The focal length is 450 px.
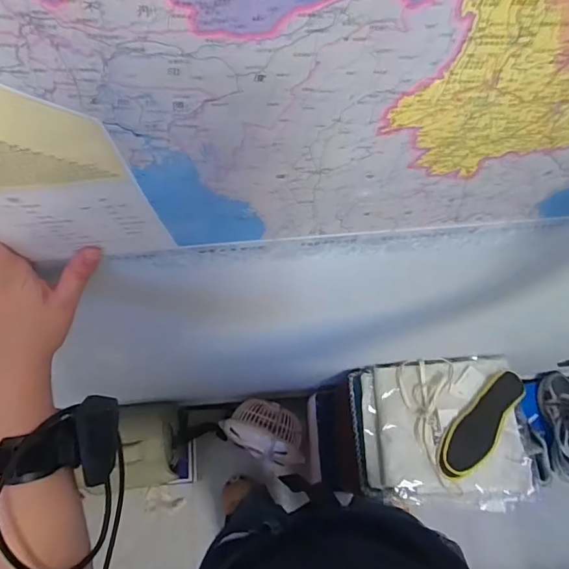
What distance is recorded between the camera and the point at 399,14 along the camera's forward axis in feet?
0.58

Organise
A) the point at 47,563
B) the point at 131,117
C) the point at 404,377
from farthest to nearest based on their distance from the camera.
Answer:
the point at 404,377
the point at 47,563
the point at 131,117

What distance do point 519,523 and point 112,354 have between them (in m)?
1.31

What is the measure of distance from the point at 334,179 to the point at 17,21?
17.4cm

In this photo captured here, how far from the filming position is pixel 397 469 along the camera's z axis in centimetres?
88.7

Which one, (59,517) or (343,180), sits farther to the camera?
(59,517)

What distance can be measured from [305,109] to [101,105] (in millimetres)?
96

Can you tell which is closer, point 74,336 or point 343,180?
point 343,180

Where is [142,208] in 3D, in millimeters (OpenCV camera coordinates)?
(-91, -49, 293)

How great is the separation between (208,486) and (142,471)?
0.27 m

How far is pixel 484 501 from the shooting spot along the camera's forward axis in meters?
0.91

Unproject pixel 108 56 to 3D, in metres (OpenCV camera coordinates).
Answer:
(-0.071, -0.092, 0.184)

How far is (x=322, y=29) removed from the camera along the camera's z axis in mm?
182

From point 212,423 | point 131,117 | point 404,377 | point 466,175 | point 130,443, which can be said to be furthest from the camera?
point 212,423

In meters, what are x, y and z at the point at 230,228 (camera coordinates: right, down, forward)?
(-0.040, -0.041, 0.332)

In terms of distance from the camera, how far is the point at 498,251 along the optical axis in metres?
0.41

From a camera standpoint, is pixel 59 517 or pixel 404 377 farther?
pixel 404 377

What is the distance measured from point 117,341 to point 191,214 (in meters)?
0.50

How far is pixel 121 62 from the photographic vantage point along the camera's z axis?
0.618 feet

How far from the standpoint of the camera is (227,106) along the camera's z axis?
218 mm

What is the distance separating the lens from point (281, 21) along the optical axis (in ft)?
0.58

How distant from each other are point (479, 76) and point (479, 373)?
2.785 ft

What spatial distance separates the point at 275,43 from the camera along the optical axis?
0.19 metres
